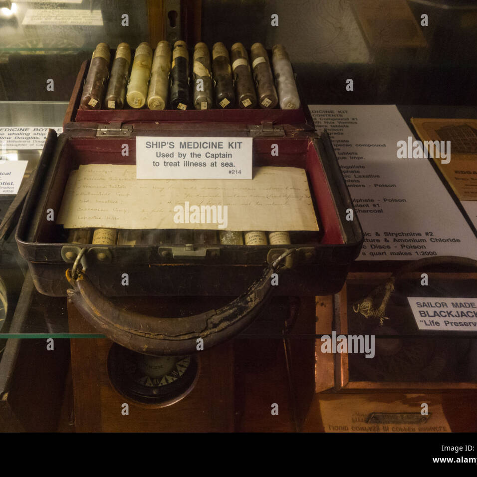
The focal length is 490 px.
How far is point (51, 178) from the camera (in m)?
0.368
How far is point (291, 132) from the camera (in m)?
0.413
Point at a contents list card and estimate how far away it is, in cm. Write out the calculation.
Pixel: (393, 187)
Opposite edges: (332, 105), (441, 254)
Apparent span = sqrt((441 - 332)^2 + (254 - 105)^2) = 185 px
Physical span ≈ 17.6 cm
Distance = focal length * physical span / apparent span = 490 * 17.6 / 185 = 46.6 cm
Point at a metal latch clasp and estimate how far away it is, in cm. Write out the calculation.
Pixel: (189, 252)
Opposite edges: (157, 252), (220, 252)
Apparent span = 220 - 157 = 63 px
Physical span ≈ 4.0 cm
Distance = focal length * physical span / apparent span = 490 * 4.0 / 63 = 31.1 cm
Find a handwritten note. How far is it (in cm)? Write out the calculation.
Pixel: (188, 201)
Opposite edges: (64, 199), (313, 205)
Apparent span = sqrt((313 - 64)^2 + (205 - 199)^2) = 249 px
Physical span ≈ 19.7 cm
Distance = focal length * physical span / apparent span = 490 * 19.7 / 249 = 38.8 cm
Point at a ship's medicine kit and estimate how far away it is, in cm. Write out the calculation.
Pixel: (193, 207)
Opposite edges: (34, 181), (343, 184)
Apparent span = sqrt((343 - 34)^2 + (184 - 181)^2) = 309 px
Physical span ≈ 24.8 cm
Distance = focal length * physical span / apparent span = 490 * 24.8 / 309 = 39.3 cm
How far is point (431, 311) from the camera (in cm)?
37.2
